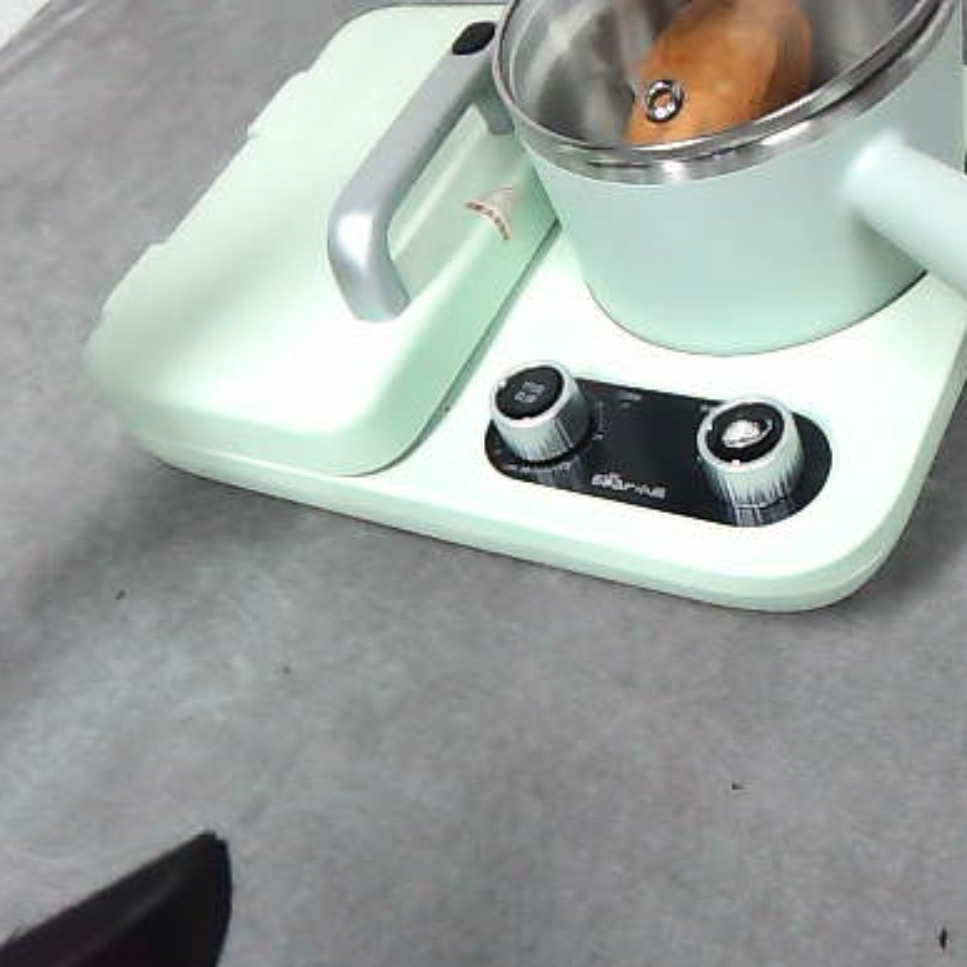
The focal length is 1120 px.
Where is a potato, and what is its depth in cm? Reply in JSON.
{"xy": [723, 66], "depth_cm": 38.2}
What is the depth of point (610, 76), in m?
0.41
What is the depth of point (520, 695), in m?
0.43
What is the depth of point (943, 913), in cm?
34.6
